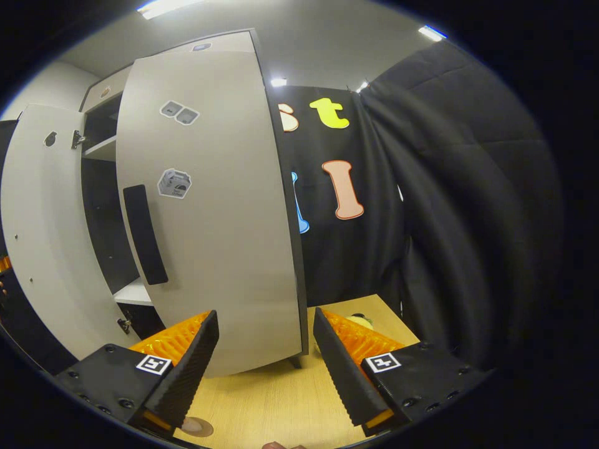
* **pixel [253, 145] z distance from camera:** 28 centimetres.
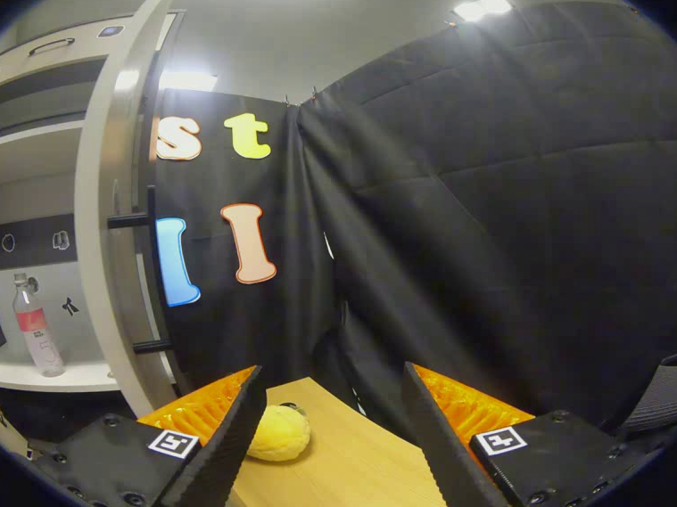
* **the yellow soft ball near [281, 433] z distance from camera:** 49 centimetres.
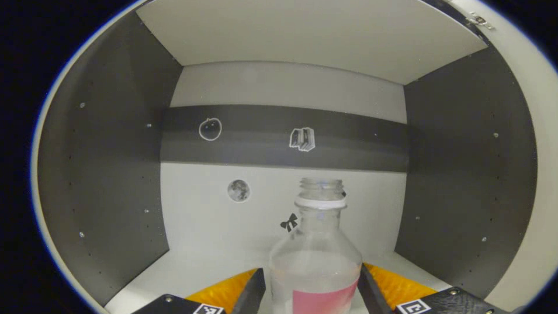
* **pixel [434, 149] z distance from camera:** 25 centimetres.
